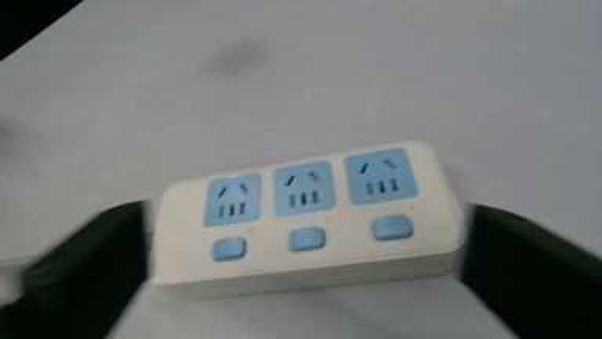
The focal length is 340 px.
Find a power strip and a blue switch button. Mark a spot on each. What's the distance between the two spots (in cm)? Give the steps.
Power strip: at (344, 217), depth ~ 17.6 cm
Blue switch button: at (391, 226), depth ~ 16.5 cm
Offset across the image ~ 2.1 cm
Depth offset = 17.6 - 16.5 = 1.1 cm
Total distance = sqrt(offset across the image**2 + depth offset**2) = sqrt(2.1**2 + 1.1**2) = 2.4 cm
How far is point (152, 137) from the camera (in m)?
0.306
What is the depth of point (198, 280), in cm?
17.9
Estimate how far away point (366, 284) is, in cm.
18.1
